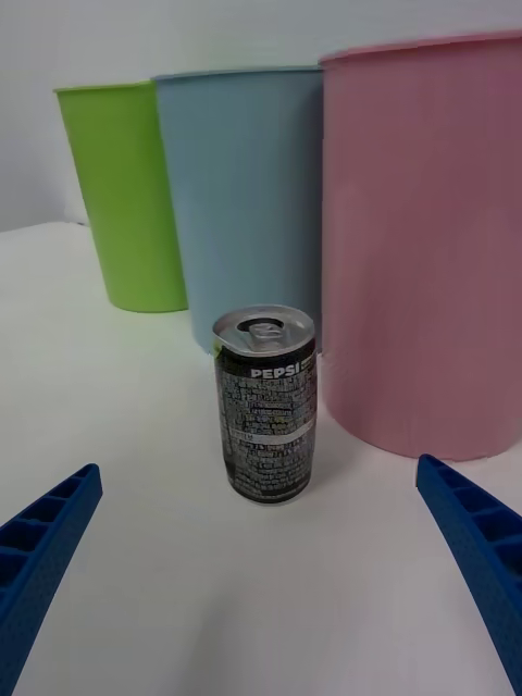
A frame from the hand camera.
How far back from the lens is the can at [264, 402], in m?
That's 0.214 meters.
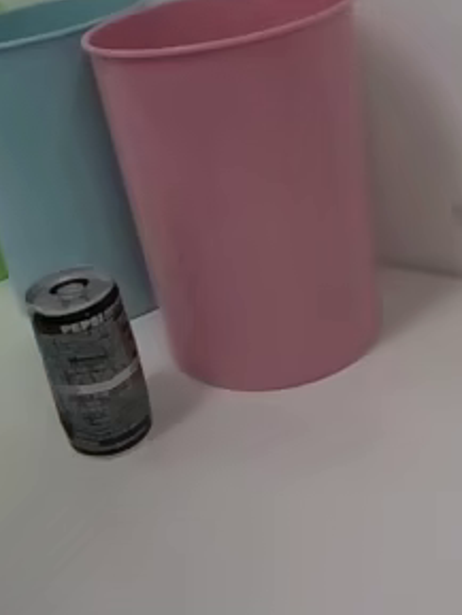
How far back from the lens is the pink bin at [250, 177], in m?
That's 0.458 meters.
